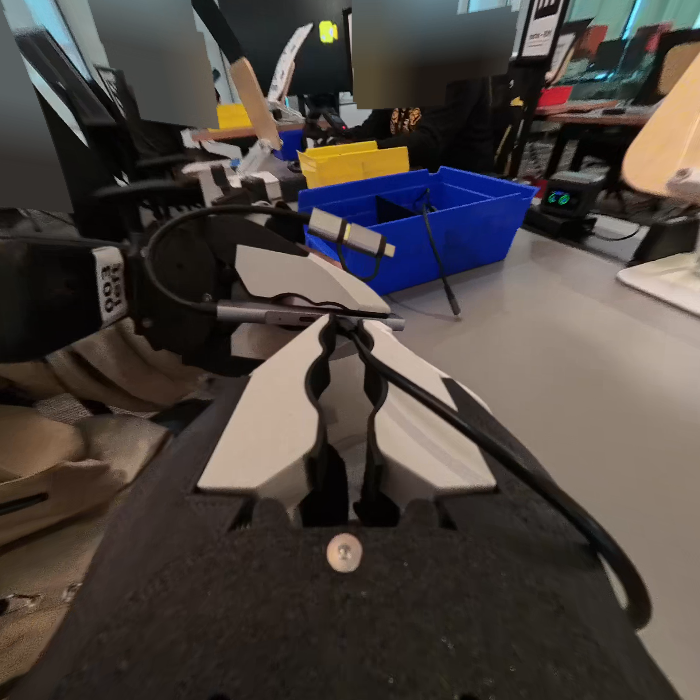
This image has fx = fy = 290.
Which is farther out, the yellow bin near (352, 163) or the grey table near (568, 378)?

The yellow bin

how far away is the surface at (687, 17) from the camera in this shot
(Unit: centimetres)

406.5 cm

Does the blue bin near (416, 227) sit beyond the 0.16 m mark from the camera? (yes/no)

Yes

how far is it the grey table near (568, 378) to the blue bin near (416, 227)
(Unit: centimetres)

22.9 cm

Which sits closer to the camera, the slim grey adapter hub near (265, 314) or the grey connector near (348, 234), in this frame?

The slim grey adapter hub

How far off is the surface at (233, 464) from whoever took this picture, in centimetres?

6.8 cm

